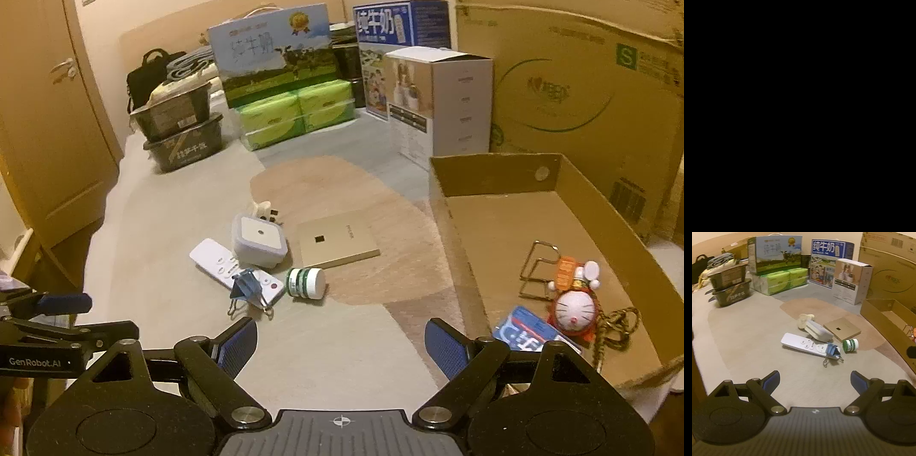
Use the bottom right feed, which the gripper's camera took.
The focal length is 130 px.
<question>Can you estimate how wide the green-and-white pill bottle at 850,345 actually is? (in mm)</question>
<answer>42 mm</answer>
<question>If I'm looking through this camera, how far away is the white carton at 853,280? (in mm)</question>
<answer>477 mm</answer>
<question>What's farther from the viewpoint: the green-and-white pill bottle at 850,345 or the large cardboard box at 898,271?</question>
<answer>the large cardboard box</answer>
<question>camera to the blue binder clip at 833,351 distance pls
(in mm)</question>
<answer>273 mm</answer>
